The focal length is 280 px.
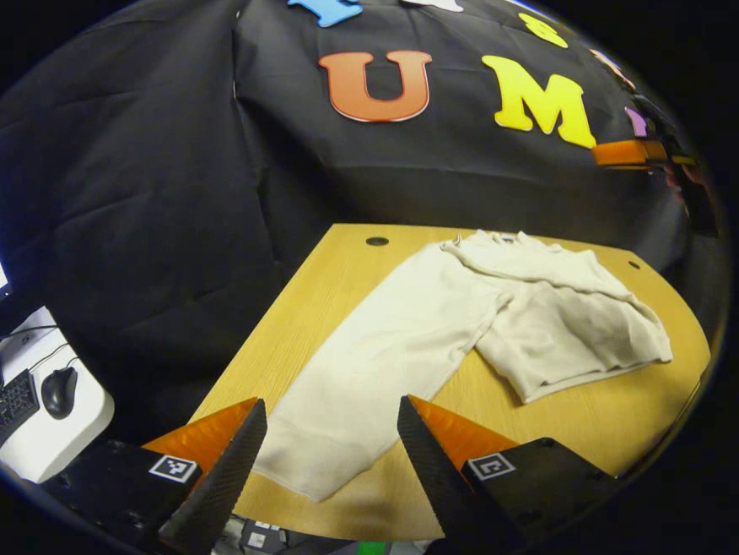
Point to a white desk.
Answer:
(50, 430)

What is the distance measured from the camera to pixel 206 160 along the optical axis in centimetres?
52.6

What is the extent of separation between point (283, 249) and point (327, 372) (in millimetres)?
637

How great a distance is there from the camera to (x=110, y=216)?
0.37 meters

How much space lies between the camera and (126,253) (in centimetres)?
42.5

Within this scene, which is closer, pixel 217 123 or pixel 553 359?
pixel 553 359

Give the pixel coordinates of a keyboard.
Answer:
(7, 407)

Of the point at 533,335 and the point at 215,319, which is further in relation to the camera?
the point at 215,319

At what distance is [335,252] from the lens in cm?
53.9

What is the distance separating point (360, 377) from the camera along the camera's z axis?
0.809 ft

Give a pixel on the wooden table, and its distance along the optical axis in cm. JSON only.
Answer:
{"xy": [320, 273], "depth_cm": 45.1}

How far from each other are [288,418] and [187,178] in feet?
2.08

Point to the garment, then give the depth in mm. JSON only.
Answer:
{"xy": [556, 320], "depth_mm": 301}

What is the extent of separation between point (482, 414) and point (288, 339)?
229 mm

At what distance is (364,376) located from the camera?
0.811 ft

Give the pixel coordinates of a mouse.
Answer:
(58, 390)

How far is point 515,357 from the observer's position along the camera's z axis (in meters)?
0.25

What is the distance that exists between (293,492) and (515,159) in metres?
0.81

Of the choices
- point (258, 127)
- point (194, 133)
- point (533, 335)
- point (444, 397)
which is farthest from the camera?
point (258, 127)

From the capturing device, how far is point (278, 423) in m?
0.19

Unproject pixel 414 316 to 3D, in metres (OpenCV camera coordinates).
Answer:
(0.058, 0.055, 0.336)

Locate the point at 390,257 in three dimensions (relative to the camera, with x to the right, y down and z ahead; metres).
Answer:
(0.040, -0.044, 0.518)
